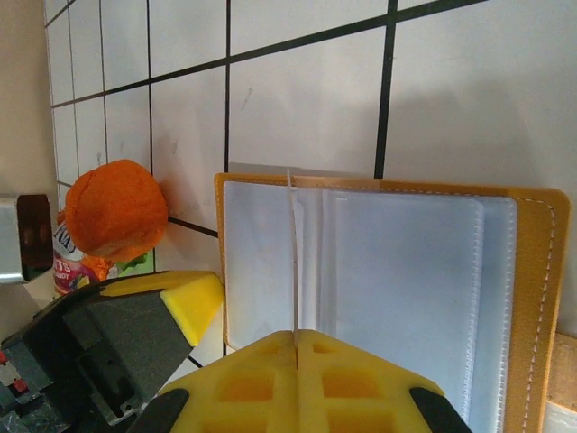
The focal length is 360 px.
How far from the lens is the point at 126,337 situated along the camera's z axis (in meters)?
0.175

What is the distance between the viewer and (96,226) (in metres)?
0.215

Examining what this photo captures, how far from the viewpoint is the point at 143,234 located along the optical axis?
0.235m

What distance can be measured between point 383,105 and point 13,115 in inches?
23.13

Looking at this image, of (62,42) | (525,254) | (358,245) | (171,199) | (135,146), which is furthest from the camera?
(62,42)

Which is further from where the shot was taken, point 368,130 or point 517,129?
point 368,130

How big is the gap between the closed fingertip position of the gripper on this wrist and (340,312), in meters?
0.055

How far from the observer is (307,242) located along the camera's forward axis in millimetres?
153

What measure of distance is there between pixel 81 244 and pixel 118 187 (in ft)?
0.142

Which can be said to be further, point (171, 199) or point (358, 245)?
point (171, 199)

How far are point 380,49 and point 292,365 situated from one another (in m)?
0.114

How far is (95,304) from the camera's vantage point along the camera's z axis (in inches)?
6.74

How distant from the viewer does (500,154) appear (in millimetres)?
105

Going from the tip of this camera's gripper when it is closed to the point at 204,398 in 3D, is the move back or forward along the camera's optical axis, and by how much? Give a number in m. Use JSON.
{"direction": "back", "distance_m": 0.031}

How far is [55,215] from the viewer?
505mm

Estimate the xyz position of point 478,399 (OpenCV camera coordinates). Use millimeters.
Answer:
(59, 55, 109)

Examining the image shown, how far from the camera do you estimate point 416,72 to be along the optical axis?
12.1 centimetres

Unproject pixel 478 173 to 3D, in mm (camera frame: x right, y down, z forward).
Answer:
(59, -15, 110)

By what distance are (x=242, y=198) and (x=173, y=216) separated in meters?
0.093

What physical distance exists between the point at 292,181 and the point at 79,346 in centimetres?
13.2

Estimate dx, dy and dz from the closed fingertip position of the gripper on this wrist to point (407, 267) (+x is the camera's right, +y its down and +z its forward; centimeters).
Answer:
(3.9, -1.8, 2.9)

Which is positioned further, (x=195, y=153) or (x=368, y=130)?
(x=195, y=153)

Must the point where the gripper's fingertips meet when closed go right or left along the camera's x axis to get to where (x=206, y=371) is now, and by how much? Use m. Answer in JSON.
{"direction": "left", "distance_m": 0.019}

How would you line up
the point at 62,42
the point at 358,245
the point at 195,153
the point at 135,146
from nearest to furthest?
1. the point at 358,245
2. the point at 195,153
3. the point at 135,146
4. the point at 62,42

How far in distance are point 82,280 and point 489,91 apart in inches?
13.18

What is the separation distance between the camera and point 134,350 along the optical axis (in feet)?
0.579

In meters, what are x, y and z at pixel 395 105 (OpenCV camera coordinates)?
(0.039, -0.041, 0.128)
